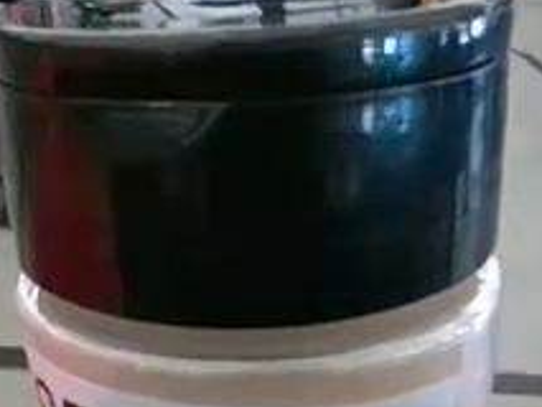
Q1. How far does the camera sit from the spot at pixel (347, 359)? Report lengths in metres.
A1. 0.063 metres, roughly.

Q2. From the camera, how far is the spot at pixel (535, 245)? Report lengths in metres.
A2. The camera is 2.281 metres from the spot at pixel (535, 245).

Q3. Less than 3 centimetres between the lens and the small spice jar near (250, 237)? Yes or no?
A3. No.

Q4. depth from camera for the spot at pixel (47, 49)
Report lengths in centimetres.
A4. 5.9 centimetres.

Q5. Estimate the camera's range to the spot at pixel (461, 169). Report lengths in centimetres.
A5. 6.6 centimetres from the camera.

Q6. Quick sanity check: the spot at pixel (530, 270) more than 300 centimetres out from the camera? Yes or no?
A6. No.

